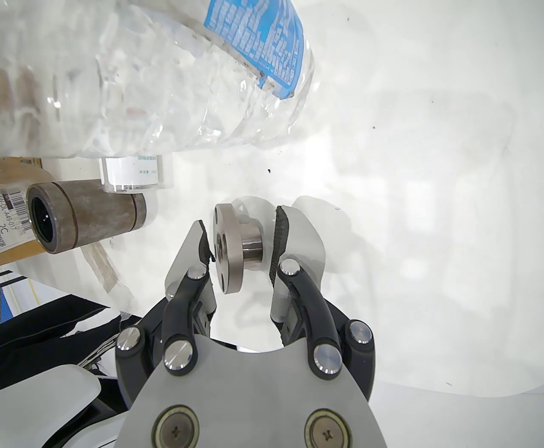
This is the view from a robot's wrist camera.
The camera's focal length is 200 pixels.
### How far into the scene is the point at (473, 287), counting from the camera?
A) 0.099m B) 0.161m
A

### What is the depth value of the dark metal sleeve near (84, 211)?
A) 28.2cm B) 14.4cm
B

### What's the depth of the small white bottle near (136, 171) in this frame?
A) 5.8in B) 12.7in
A

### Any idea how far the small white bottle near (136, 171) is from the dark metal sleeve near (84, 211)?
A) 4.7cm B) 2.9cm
A

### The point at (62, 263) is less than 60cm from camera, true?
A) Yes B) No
A

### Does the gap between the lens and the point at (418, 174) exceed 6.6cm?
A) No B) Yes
B

